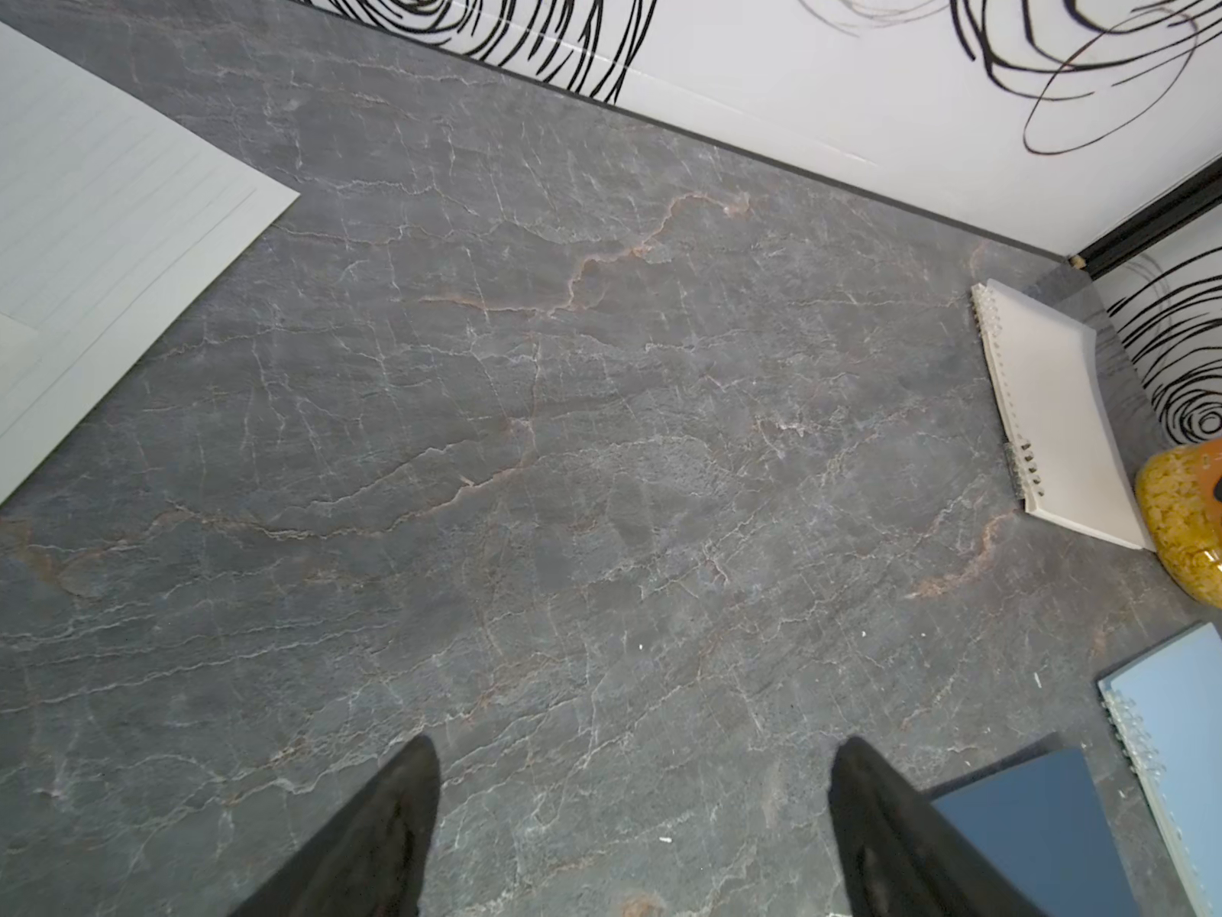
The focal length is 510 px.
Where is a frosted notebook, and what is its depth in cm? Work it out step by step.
Position in the image: (1065, 460)
Edges: (1024, 296), (1088, 534)
Span in pixels = sqrt((1088 - 1024)^2 + (534 - 296)^2) = 246 px
Real span ≈ 20.9 cm
Distance from the camera = focal length * real span / span in pixels = 510 * 20.9 / 246 = 43.3 cm
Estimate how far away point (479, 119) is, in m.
0.311
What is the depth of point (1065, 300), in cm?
55.1
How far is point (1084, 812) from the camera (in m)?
0.297
